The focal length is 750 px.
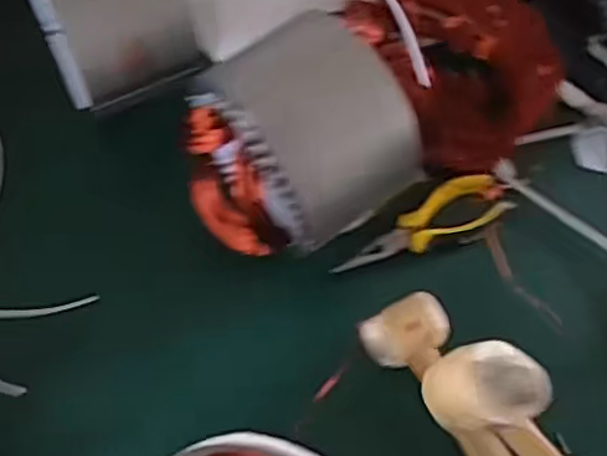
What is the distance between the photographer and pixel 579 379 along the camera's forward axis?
0.607m

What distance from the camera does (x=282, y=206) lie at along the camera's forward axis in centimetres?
52.2

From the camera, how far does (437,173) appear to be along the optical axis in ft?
2.164

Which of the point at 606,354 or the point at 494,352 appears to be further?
the point at 606,354

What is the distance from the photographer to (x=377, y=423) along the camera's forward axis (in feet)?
2.019

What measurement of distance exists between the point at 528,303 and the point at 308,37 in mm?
274

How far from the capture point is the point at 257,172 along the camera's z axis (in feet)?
1.690

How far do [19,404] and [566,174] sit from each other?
0.514 metres

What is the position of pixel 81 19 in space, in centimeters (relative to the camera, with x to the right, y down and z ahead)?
(-16.5, -15.5, 54.9)

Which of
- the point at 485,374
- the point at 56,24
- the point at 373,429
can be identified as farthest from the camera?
the point at 373,429

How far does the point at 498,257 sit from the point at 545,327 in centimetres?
6.6

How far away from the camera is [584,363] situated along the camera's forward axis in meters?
0.608

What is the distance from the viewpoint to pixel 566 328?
2.017 ft

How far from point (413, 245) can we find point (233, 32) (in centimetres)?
26.0

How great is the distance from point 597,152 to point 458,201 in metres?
0.146

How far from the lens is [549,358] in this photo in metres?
0.611

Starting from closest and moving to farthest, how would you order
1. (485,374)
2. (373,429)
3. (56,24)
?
(485,374) → (56,24) → (373,429)

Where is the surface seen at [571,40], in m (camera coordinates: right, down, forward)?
(0.258, -0.181, 0.759)

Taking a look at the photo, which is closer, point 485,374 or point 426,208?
point 485,374

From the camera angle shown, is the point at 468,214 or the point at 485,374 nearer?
the point at 485,374

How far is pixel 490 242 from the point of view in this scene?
631 mm

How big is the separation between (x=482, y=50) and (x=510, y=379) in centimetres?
35.3

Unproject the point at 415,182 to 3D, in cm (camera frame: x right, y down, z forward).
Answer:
(9.5, -3.9, 65.6)
